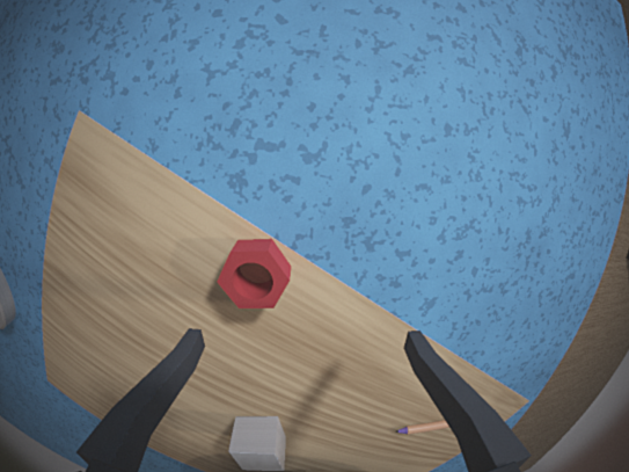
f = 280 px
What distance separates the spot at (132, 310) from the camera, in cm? 16 cm
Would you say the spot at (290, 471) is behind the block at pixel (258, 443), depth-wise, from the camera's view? Yes
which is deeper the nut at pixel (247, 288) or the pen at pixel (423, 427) The pen
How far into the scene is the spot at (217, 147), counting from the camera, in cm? 13 cm
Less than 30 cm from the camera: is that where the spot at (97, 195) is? Yes
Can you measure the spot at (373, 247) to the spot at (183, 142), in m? 0.11 m
